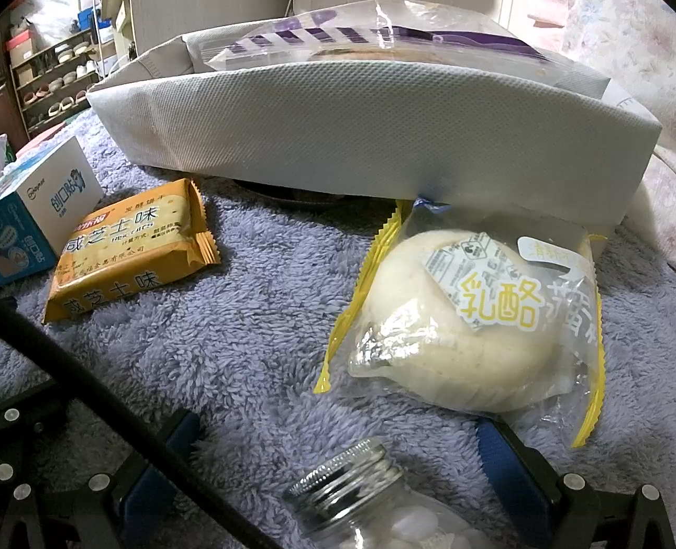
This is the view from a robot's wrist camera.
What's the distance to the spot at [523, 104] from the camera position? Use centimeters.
9.3

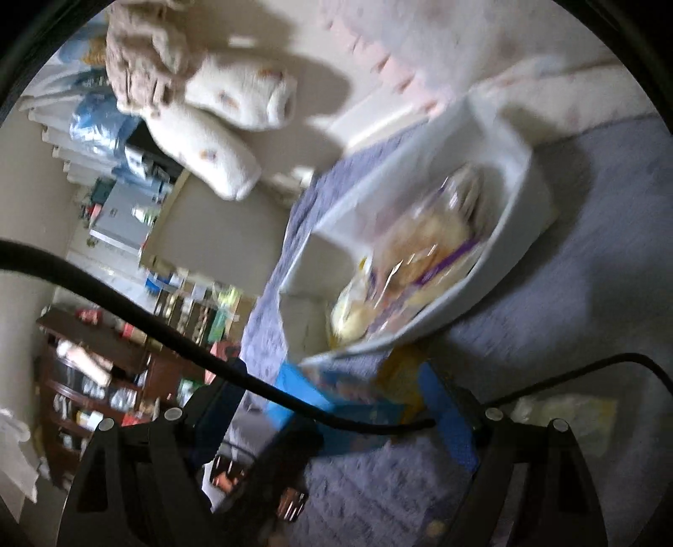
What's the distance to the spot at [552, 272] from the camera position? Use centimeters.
16.2

